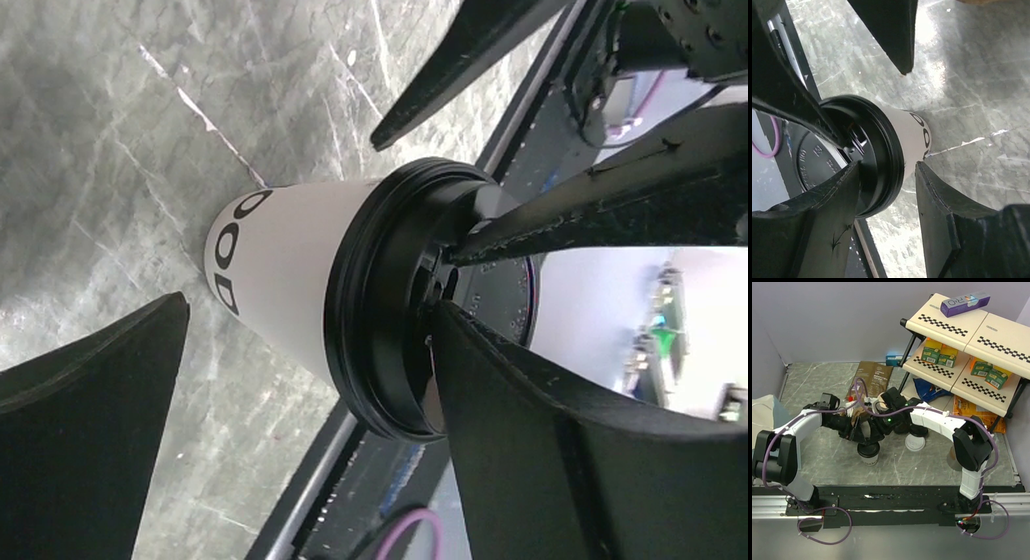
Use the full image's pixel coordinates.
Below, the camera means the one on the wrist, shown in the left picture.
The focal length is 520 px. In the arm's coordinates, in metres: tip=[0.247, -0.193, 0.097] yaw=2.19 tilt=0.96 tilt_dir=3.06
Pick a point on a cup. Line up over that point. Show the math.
Cup: pixel (289, 278)
Going straight down, the gripper lands at: (306, 309)
Gap right in the image ≈ 0.006 m, ignoring height (the point only appears left of the landing spot because of the viewpoint)
Gap up in the image ≈ 0.005 m
Image right, in the arm's axes = (cos(yaw), sin(yaw)) = (cos(2.19), sin(2.19)) = (-0.580, 0.814)
Image up, in the arm's axes = (-sin(yaw), cos(yaw)) = (-0.814, -0.580)
Move = gap right × image right + gap up × image up = 0.006 × (-0.580, 0.814) + 0.005 × (-0.814, -0.580) = (-0.008, 0.002) m
Goal = tip + move = (0.247, -0.193) + (-0.008, 0.002) = (0.239, -0.191) m
Distance to move = √((-0.008)² + 0.002²) = 0.008 m
Lined up before the move (within 0.02 m)? 0.008 < 0.02, so yes
